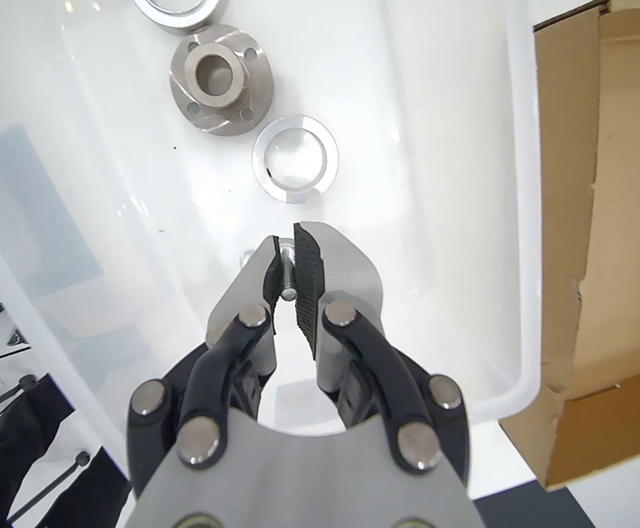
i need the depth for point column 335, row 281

3.9 in

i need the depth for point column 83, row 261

7.6 in

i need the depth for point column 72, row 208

7.0 in

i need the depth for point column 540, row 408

8.4 in

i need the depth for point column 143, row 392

2.8 in

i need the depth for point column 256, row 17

5.8 in

